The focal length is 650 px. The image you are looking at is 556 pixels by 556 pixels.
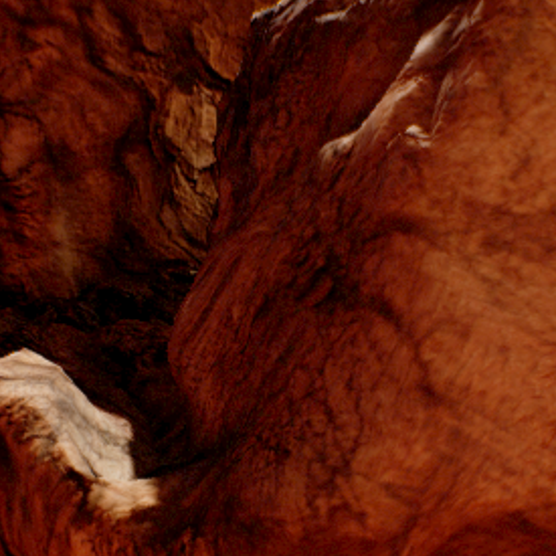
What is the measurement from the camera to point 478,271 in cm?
394

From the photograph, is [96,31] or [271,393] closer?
[271,393]

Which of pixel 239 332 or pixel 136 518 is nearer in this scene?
pixel 136 518

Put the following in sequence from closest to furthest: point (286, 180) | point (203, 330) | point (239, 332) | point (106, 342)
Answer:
point (239, 332) < point (203, 330) < point (286, 180) < point (106, 342)

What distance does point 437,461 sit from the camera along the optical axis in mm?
3593

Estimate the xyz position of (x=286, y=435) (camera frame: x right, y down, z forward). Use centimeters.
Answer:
(5, 99, 393)

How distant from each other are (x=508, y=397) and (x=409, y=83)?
2326 millimetres

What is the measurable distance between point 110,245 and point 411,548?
11.5 m

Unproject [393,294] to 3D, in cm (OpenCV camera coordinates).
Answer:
(68, 12, 389)

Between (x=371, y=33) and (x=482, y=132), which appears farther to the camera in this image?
(x=371, y=33)

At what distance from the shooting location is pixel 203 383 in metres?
5.34

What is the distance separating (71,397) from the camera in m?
5.79

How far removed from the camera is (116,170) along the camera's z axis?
1368 centimetres

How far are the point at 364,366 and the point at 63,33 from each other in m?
11.5

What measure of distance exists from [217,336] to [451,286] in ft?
7.45

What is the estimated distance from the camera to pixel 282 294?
479 centimetres

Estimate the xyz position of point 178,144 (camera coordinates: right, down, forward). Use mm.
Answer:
(-2179, -2814, 14547)

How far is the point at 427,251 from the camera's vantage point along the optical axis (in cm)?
386

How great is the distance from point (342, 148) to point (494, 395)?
220 cm

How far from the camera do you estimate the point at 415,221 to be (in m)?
4.04

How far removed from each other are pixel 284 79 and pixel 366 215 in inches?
108

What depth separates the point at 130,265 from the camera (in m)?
14.4

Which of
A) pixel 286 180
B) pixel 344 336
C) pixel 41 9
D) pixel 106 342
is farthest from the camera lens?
pixel 41 9
